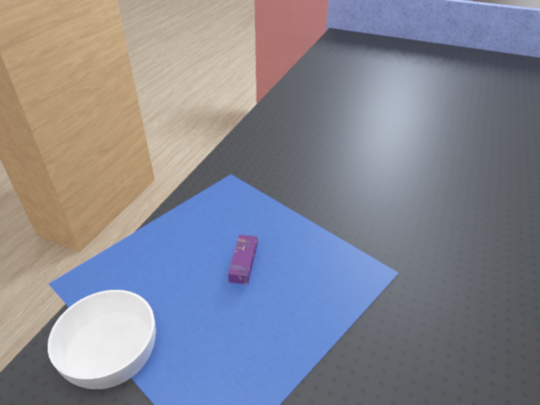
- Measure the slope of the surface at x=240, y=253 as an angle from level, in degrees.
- 0 deg.
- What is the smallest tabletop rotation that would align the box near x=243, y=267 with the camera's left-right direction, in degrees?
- 82 deg.
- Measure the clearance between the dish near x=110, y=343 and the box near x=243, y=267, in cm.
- 11.9 centimeters.
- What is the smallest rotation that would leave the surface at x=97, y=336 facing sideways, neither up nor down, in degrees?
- 90 deg.
